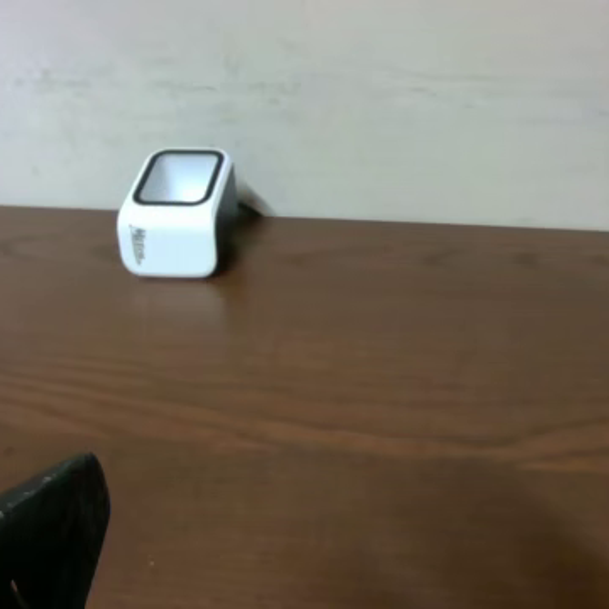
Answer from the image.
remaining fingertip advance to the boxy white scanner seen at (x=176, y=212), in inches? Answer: About 15.2 inches, forward only.
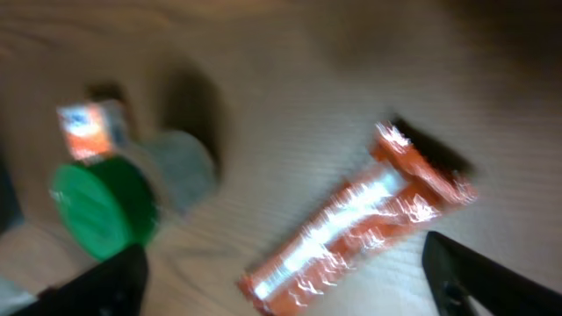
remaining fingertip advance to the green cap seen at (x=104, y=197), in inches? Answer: About 2.4 inches, forward only.
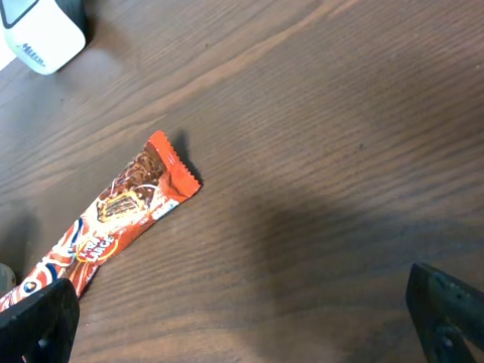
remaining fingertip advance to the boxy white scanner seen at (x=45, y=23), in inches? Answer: About 13.6 inches, forward only.
